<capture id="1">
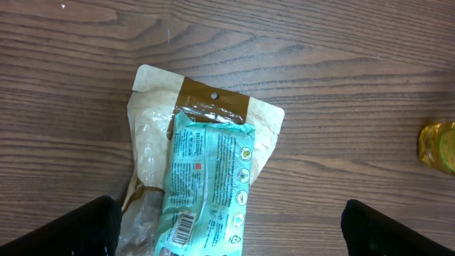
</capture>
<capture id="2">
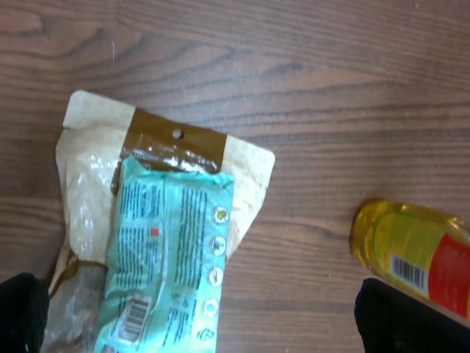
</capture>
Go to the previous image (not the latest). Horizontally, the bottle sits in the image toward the right.
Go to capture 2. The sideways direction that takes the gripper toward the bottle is right.
